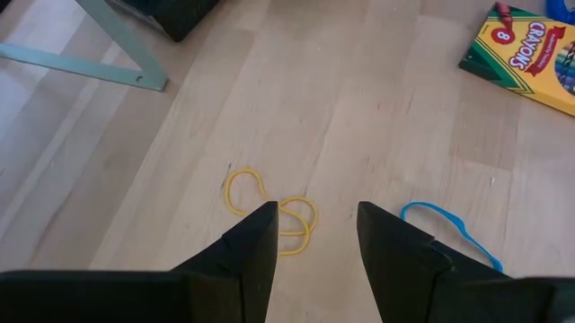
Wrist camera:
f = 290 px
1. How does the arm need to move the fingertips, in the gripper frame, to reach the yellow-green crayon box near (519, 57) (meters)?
Right 0.174 m; up 0.057 m; forward 0.151 m.
